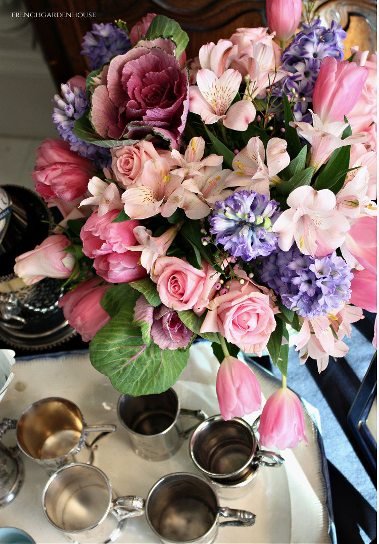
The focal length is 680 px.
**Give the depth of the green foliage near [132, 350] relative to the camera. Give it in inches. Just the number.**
26.0

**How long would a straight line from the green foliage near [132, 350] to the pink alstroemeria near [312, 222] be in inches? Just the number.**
8.7

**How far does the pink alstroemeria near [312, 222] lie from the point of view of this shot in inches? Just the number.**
22.0

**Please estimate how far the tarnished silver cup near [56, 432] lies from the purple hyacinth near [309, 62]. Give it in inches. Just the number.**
21.1

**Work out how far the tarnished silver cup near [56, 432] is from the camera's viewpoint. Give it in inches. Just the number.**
33.7

